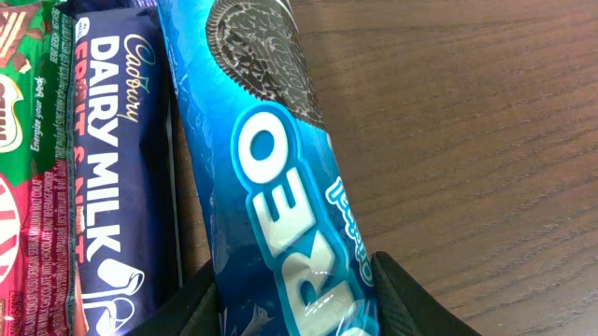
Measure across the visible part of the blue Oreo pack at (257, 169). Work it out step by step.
Actual size ≈ 3.8 cm
Opposite edges: (196, 181), (333, 155)
Apparent size = √((333 - 196)² + (181 - 155)²) = 139 px
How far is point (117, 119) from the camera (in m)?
0.095
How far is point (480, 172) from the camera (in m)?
0.120
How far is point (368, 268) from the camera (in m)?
0.078
